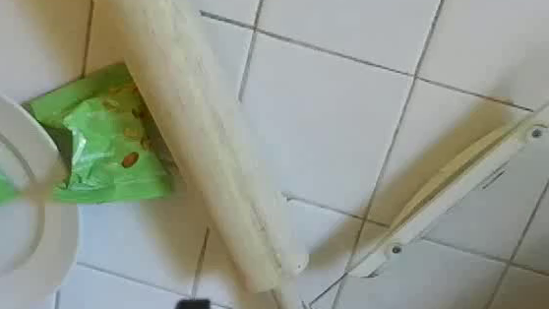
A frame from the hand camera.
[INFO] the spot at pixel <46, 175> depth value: 546 millimeters
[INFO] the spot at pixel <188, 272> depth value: 580 millimeters
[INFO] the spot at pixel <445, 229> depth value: 531 millimeters
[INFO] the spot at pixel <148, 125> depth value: 515 millimeters
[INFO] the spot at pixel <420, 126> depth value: 505 millimeters
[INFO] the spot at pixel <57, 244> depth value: 567 millimeters
